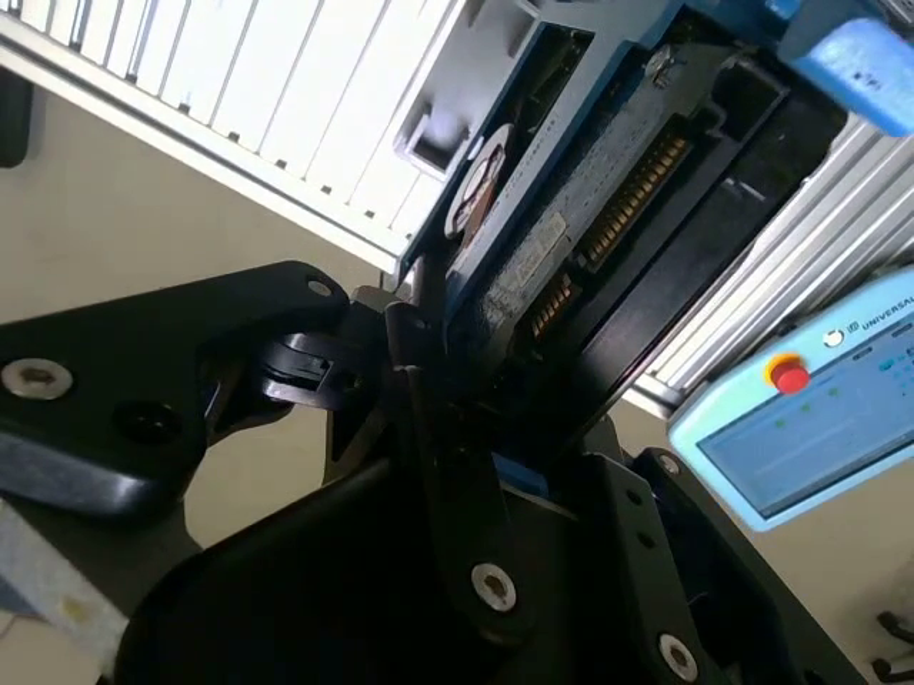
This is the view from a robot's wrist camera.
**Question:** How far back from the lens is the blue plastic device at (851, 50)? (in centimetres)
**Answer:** 7.2cm

